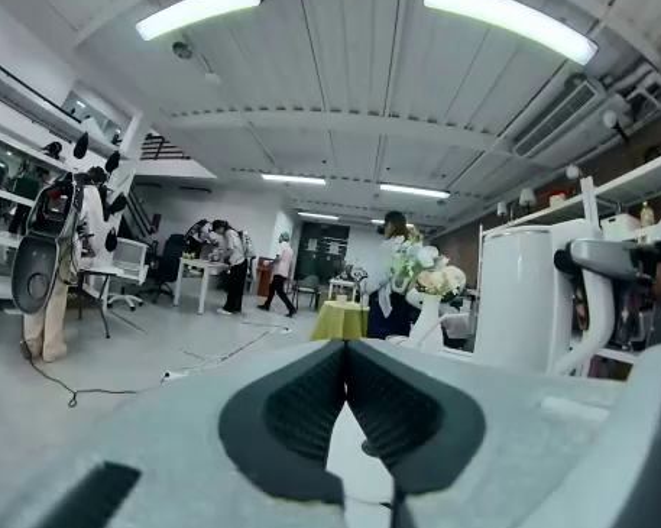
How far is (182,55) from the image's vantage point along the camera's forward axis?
3.835 ft

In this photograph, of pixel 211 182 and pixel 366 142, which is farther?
pixel 211 182

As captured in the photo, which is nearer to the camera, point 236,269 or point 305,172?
point 236,269

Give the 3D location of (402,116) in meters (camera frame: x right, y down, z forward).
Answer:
(0.867, -1.769, 2.191)

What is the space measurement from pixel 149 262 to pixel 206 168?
6.963 ft

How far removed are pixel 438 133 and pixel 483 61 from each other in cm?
106.2

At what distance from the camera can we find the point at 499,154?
2.12 meters

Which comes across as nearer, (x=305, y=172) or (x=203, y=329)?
(x=203, y=329)

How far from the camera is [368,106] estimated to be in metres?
2.13

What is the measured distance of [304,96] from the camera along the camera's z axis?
210.8cm

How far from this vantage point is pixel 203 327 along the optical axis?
2.54m

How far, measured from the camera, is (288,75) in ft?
5.93

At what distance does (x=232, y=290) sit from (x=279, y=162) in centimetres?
252.6

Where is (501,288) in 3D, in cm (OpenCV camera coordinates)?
(20.9, 3.6, 22.9)

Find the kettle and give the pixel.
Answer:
(518, 294)

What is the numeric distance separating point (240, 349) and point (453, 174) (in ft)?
13.32

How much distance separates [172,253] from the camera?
10.438 ft

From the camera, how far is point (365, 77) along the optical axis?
1.71 metres
